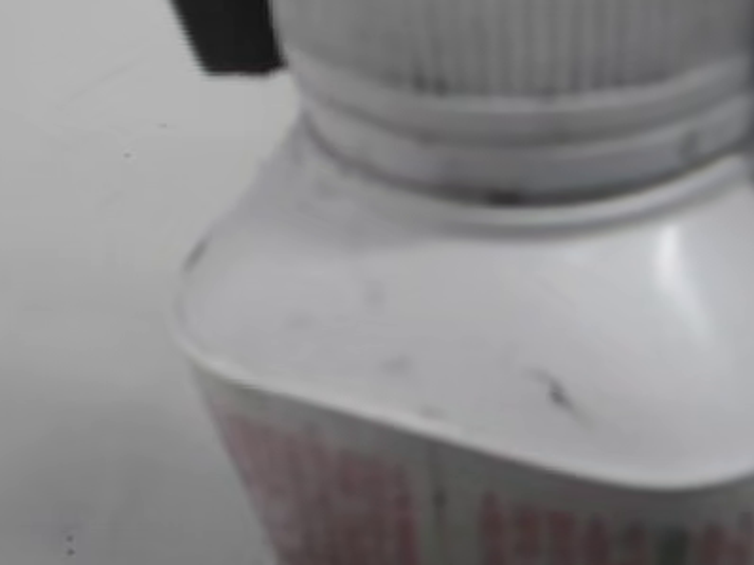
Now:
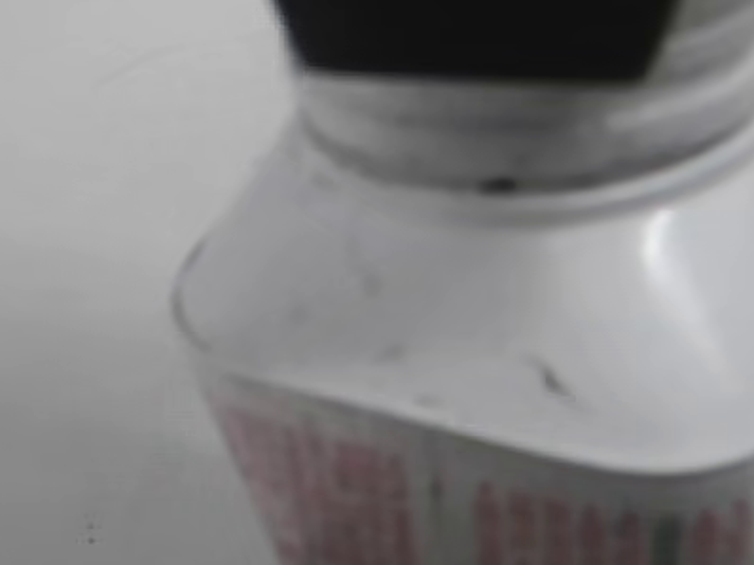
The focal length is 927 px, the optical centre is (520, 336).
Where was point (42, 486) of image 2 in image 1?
[17, 500]
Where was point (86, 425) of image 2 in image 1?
[60, 438]
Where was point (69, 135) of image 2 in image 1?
[39, 147]
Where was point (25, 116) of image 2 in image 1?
out of view
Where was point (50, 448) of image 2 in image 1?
[24, 462]
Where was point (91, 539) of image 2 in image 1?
[68, 552]
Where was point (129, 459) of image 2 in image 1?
[105, 471]
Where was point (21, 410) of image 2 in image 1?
out of view
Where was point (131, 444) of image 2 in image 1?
[106, 456]
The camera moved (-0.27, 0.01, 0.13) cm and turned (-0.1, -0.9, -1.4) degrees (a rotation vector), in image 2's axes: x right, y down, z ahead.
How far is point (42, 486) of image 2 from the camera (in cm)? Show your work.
Same point in image 1: (17, 500)
Lens distortion: small
With the camera's turn undone = (17, 500) rotated by (0.1, 0.9, 1.4) degrees = (32, 485)
Shift in x = 32 - 42 = -10 px
Pixels from centre = 32 - 520 = -488 px
Depth = (focal length * move right - pixels from centre * move ahead) / shift = (927 * (-0.27) - (-488) * 0.13) / (-10) = (-250.29 - (-63.44)) / (-10) = -186.85 / (-10) = 18.7 cm
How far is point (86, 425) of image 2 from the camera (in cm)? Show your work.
Same point in image 1: (60, 438)
Lens distortion: small
With the camera's turn undone = (60, 438) rotated by (0.1, 0.9, 1.4) degrees = (76, 425)
Shift in x = 76 - 86 = -10 px
Pixels from centre = 76 - 520 = -444 px
Depth = (focal length * move right - pixels from centre * move ahead) / shift = (927 * (-0.27) - (-444) * 0.13) / (-10) = (-250.29 - (-57.72)) / (-10) = -192.57 / (-10) = 19.3 cm
